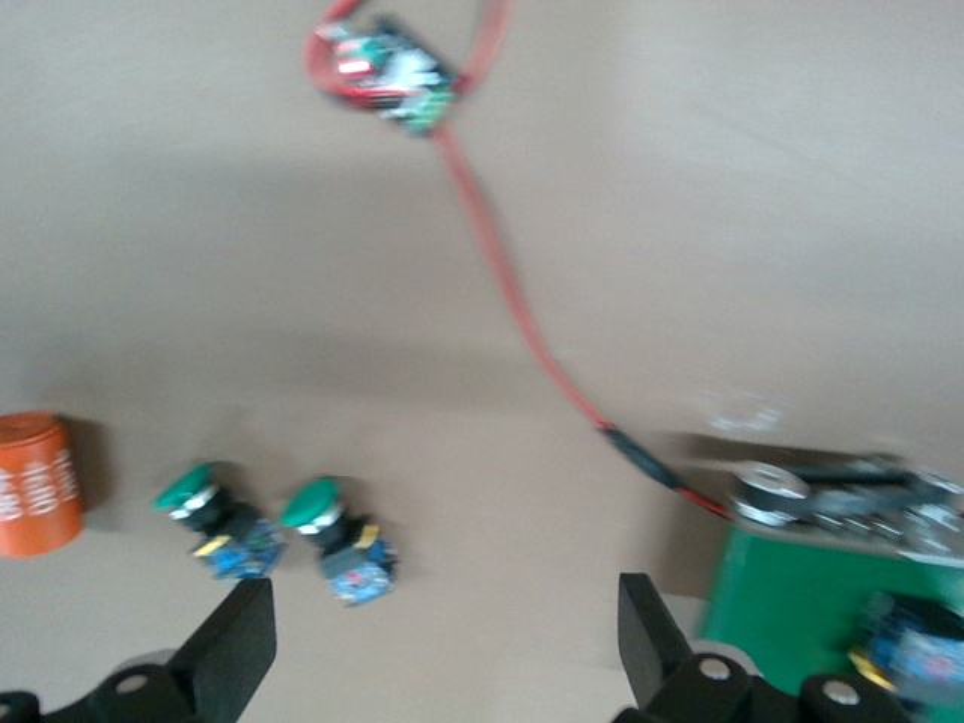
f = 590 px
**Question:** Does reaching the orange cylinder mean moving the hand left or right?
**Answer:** left

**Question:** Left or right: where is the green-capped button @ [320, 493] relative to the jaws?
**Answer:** left

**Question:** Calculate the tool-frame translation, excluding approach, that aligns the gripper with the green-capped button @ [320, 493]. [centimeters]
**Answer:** 9.3 centimeters left, then 3.2 centimeters down

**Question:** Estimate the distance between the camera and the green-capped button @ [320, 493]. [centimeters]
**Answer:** approximately 36.0 centimeters

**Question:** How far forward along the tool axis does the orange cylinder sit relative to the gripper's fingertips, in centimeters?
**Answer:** approximately 18.6 centimeters

